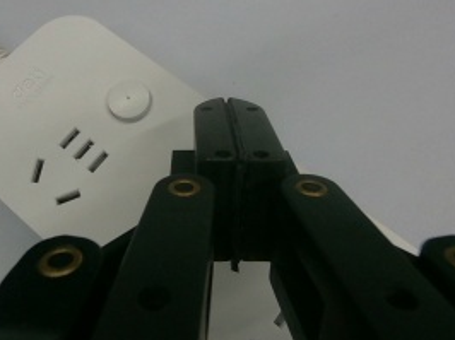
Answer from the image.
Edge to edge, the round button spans 1.4 cm.
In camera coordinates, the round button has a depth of 12.3 cm.
